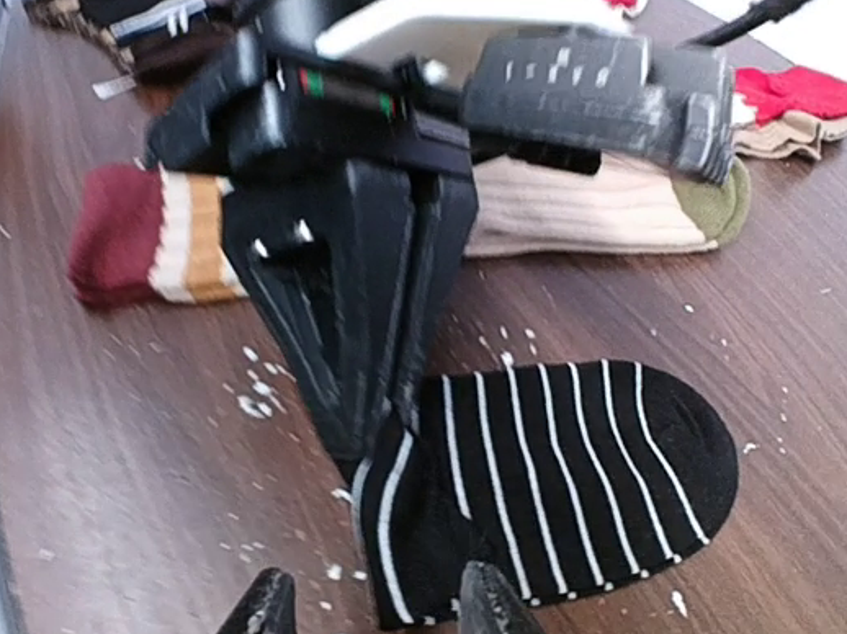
To separate the beige banded sock seen at <797, 134> from the gripper, is it good advice to move the beige banded sock seen at <797, 134> toward the camera image's right?

yes

Scanning the gripper left-to-right across the camera view, does it line up with the beige banded sock seen at <797, 134> before or after crossing where it is now?

after

If the camera faces along -z, as in OpenGL, which would have the larger z coordinate, the beige banded sock seen at <797, 134> or the black striped sock seen at <579, 477>?

the black striped sock

If an editor dragged the two together until they overlapped, respecting occlusion by depth, which of the black striped sock seen at <579, 477> or the beige banded sock seen at <797, 134> would get covered?

the beige banded sock

